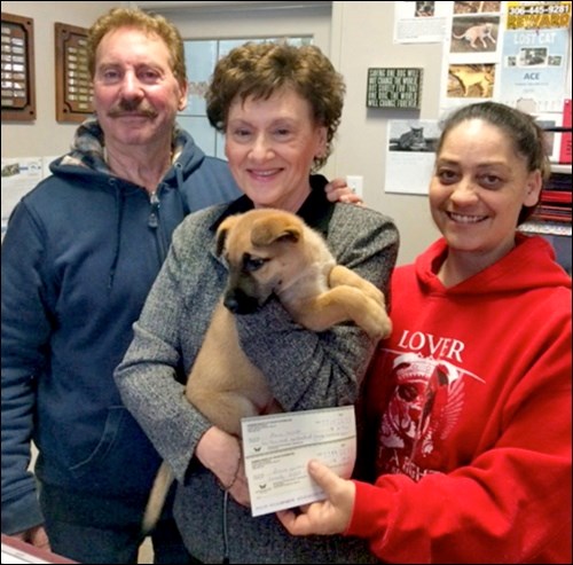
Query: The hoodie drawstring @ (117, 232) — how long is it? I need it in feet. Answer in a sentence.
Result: End to end, the hoodie drawstring @ (117, 232) spans about 0.6 feet.
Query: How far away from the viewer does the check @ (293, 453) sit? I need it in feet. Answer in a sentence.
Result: The distance between the lens and the check @ (293, 453) is 4.5 feet.
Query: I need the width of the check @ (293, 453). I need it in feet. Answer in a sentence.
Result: Measured across, the check @ (293, 453) comes to 0.6 feet.
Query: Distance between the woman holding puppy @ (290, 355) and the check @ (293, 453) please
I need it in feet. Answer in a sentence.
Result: The check @ (293, 453) lies at a distance from the woman holding puppy @ (290, 355) of about 0.5 feet.
